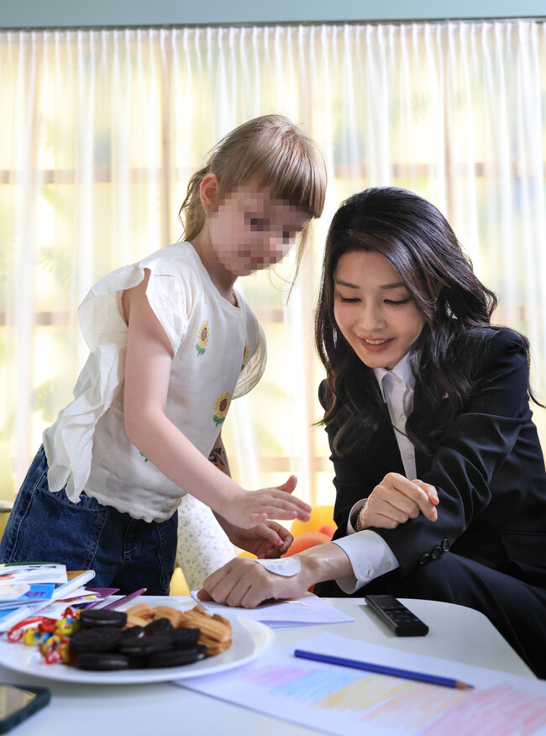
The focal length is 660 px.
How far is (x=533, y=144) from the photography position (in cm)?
327

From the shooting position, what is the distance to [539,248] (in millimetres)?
3230

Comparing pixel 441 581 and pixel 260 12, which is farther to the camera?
pixel 260 12

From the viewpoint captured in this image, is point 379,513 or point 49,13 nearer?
point 379,513

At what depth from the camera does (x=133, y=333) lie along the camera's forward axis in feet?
3.18

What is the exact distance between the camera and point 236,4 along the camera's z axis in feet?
10.6

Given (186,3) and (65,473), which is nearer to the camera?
(65,473)

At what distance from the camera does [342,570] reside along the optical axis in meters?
0.96

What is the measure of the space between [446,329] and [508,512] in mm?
372

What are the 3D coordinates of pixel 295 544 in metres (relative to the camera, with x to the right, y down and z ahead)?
(0.07, 0.59, 2.22)

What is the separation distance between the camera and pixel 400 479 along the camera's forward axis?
0.97m

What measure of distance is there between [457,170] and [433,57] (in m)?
0.57

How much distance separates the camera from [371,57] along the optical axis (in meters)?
3.27

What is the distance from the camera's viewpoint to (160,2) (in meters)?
3.25

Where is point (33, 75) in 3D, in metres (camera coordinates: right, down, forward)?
(-1.20, -1.47, 3.33)

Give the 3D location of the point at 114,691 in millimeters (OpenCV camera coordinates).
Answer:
(-120, 245, 503)

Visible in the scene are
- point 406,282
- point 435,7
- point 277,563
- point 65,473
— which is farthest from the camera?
point 435,7

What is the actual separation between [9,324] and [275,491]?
2.87m

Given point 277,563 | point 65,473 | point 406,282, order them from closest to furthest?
point 277,563, point 65,473, point 406,282

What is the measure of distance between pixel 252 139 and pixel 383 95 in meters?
2.44

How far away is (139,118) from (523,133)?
191 centimetres

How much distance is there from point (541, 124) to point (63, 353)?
263cm

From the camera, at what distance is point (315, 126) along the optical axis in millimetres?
3295
